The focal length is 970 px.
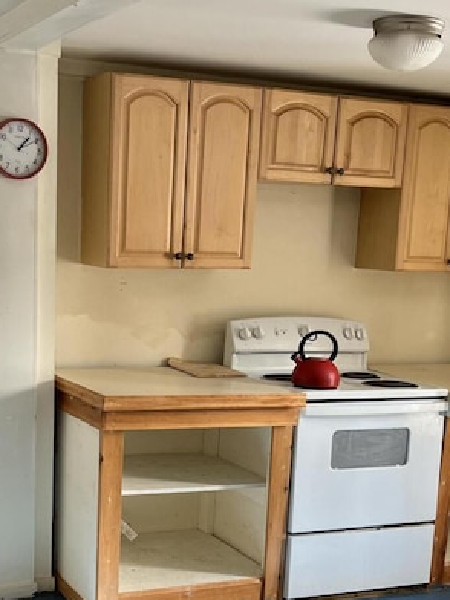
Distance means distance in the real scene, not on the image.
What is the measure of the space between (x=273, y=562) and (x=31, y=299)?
1.50 meters

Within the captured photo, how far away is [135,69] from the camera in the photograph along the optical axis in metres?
4.51

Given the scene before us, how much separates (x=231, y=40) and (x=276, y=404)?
1.44m

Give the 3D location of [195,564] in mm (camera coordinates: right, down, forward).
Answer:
(-128, 1161, 4194)

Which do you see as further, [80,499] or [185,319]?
[185,319]

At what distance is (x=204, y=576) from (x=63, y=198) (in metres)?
1.78

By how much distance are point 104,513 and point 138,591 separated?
388mm

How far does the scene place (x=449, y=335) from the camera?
5.50m

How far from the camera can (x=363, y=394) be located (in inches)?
164

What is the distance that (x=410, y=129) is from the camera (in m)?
4.77

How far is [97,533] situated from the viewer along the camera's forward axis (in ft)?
12.1

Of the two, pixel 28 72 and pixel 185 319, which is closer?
pixel 28 72

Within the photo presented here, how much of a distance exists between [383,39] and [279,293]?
5.55 feet

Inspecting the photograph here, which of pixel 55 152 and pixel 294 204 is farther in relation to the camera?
pixel 294 204

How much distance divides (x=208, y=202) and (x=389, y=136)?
0.98 metres

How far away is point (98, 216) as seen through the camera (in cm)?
421

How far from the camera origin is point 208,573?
13.4ft

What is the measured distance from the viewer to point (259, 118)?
4386 mm

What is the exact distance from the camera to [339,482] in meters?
4.15

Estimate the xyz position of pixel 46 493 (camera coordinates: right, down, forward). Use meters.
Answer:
(-0.76, 0.82, 4.04)

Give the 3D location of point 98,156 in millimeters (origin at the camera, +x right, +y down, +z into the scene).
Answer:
(-541, -604, 4227)
